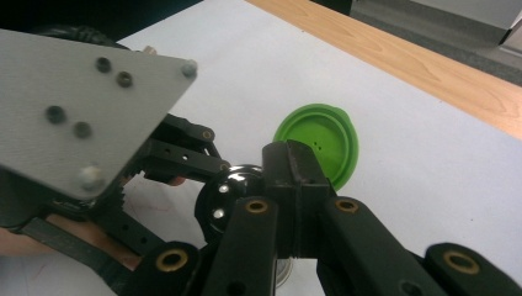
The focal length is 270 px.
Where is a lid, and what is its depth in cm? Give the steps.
Pixel: (318, 126)
Edges: (293, 112), (355, 163)
Apparent size = sqrt((355 - 293)^2 + (163 - 112)^2) = 80 px
Actual size: about 3.5 cm
Distance = focal length * actual size / apparent size = 270 * 3.5 / 80 = 11.8 cm
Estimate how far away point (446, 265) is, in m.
0.063
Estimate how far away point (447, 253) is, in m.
0.066
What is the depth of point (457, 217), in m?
0.199
